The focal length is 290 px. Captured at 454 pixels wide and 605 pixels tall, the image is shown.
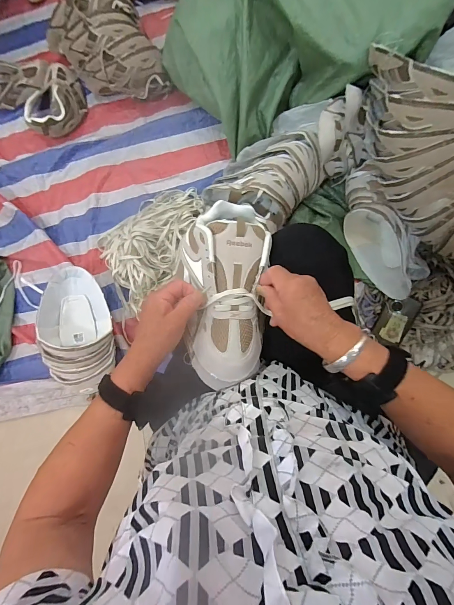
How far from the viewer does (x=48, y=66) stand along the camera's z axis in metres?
0.915

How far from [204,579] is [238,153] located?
0.856m

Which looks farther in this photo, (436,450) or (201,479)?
(436,450)

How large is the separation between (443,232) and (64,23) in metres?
1.115

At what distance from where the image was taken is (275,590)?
0.154m

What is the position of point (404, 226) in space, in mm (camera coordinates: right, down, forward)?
(399, -171, 672)

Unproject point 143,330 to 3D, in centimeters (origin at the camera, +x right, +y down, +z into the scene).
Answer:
(-10.3, 3.4, 35.7)

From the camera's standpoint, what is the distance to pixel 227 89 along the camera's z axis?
732mm

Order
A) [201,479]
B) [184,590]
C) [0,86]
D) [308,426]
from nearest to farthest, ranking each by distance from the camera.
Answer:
[184,590], [201,479], [308,426], [0,86]

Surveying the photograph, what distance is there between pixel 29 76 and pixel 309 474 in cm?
128.4

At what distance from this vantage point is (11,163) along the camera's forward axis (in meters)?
0.898

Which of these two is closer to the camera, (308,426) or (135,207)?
(308,426)

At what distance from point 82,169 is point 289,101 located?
25.34 inches

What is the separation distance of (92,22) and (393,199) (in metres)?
0.894

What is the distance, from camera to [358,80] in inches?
26.02

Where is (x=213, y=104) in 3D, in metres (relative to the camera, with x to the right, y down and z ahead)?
(-0.036, -0.525, 0.777)

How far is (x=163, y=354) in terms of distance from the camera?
1.173 feet

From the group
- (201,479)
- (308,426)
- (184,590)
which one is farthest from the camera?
(308,426)

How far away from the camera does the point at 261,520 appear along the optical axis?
0.655ft

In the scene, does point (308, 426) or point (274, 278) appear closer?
point (308, 426)

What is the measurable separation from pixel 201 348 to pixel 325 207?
59.3cm

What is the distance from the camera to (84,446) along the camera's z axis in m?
0.310

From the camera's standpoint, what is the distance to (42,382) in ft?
2.763
